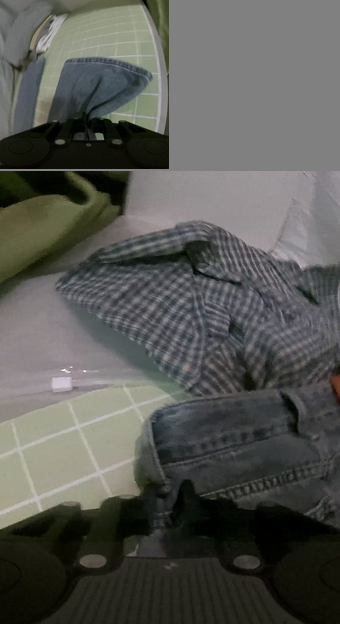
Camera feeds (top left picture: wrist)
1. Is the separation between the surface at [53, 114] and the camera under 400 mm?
yes
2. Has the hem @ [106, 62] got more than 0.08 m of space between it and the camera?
yes
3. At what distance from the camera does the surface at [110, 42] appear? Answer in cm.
approximately 21.3 cm
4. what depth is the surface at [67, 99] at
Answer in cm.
approximately 21.3 cm
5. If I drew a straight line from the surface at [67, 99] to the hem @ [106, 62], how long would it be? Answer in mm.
approximately 116 mm
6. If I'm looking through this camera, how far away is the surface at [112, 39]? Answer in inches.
approximately 8.3 in
